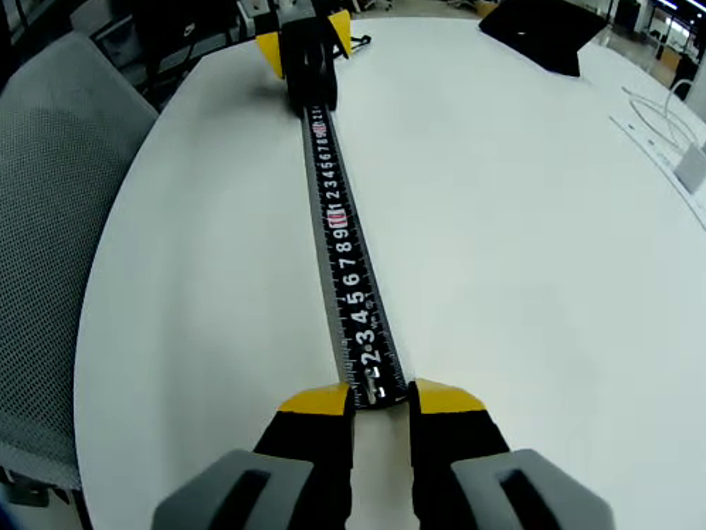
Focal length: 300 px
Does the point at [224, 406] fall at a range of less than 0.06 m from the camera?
No.
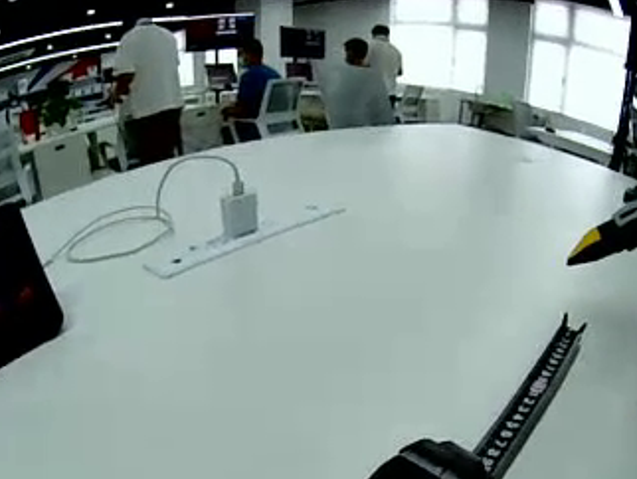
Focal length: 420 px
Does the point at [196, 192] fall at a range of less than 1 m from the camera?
Yes.
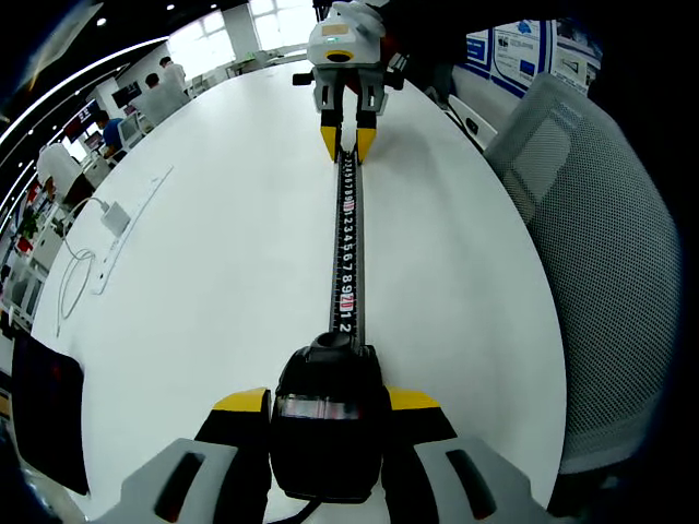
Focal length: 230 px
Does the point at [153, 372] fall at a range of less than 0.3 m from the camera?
Yes.
